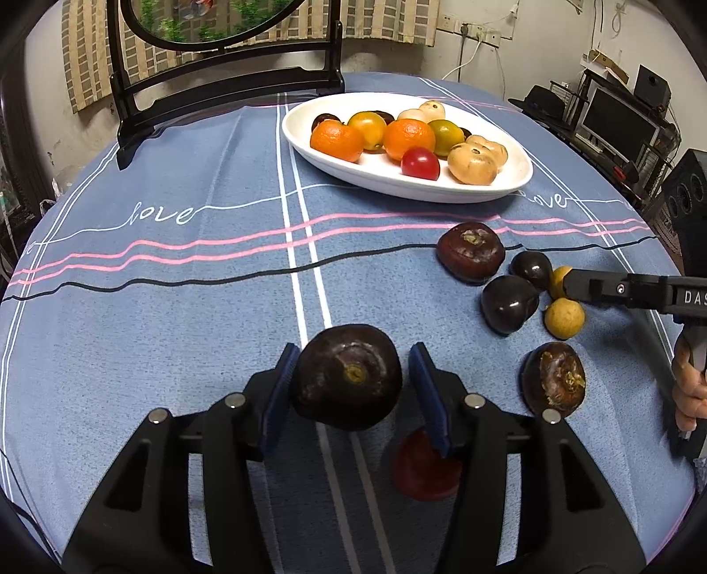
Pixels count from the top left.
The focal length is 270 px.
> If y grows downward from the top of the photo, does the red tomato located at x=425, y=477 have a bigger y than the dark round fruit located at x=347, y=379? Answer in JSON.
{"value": "yes"}
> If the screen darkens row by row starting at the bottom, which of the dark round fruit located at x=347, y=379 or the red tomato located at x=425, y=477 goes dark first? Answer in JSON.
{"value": "the red tomato"}
